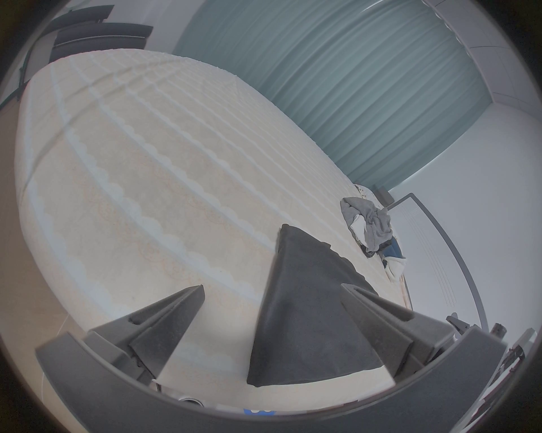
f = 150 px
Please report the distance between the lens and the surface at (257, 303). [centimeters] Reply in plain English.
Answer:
It's about 14.6 cm away.
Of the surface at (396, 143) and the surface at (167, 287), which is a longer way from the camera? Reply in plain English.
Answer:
My answer is the surface at (396, 143).
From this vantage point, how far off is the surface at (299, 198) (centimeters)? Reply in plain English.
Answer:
I'd estimate 34.3 cm.
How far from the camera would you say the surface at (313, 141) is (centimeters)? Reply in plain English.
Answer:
About 114.7 cm from the camera.
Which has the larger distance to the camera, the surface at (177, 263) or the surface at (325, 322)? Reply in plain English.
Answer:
The surface at (325, 322) is more distant.
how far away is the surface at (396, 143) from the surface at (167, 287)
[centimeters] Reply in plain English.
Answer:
Best guess: 194.4 cm.
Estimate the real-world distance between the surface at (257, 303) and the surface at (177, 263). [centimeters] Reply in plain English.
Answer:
Close to 9.3 cm.
